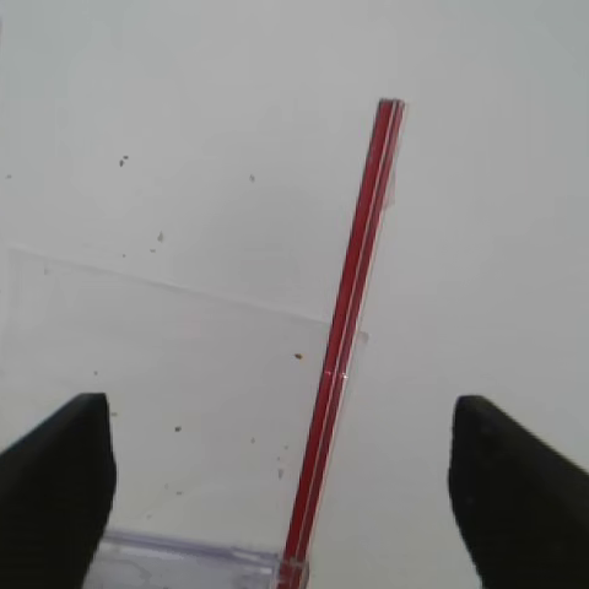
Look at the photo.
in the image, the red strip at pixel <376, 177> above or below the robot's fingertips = above
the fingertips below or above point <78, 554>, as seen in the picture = above
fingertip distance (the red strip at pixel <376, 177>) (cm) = 16
